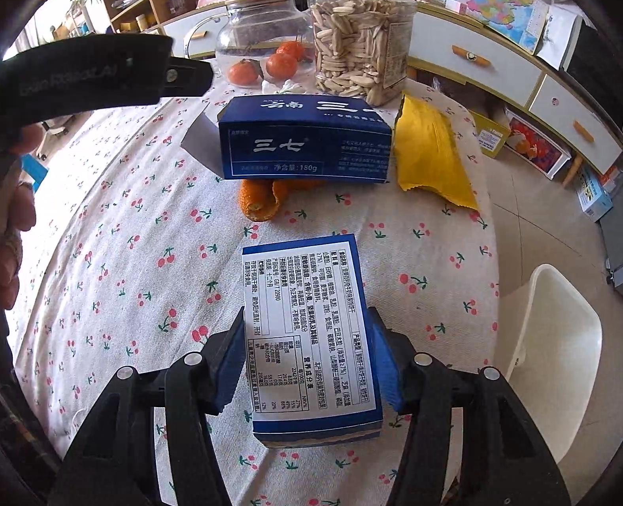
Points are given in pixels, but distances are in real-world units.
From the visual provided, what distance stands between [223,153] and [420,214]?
0.14 meters

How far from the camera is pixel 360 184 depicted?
0.17 m

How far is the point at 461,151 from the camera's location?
197mm

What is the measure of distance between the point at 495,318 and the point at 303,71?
0.33 m

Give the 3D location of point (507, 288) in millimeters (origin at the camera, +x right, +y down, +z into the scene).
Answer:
(479, 86, 447)

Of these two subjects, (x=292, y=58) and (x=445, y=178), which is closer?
(x=445, y=178)

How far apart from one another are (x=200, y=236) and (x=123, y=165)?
0.568 ft

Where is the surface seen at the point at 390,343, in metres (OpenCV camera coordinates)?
(0.030, 0.034, 0.084)

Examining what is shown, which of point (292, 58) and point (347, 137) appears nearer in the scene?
point (347, 137)

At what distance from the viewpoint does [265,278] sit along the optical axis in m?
0.11

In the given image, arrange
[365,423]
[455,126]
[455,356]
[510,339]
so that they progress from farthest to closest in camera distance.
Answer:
[510,339] → [455,126] → [455,356] → [365,423]

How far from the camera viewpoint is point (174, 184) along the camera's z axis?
18.8cm

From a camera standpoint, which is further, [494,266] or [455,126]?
[455,126]

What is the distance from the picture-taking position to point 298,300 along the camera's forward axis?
108mm

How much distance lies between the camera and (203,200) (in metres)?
0.18

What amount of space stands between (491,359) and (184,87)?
238 mm

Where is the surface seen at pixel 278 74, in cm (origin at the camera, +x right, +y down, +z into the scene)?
(-4.1, -21.9, 23.9)

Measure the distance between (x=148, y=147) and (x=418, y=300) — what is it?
12.13 inches

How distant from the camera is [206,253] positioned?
15.8cm

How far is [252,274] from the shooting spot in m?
0.12

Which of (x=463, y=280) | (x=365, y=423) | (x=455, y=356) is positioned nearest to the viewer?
(x=365, y=423)

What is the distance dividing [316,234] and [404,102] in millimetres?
151

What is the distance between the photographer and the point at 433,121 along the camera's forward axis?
0.566 feet
